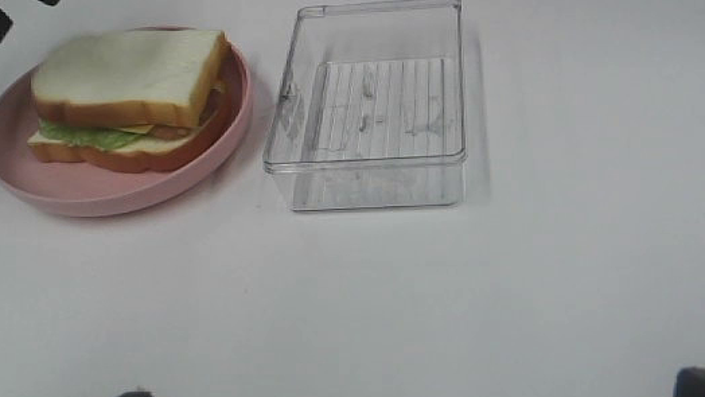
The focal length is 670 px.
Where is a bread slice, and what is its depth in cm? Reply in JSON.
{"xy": [121, 78], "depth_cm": 49.9}
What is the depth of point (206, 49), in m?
0.511
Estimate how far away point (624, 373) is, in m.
0.365
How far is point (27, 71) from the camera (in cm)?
60.5
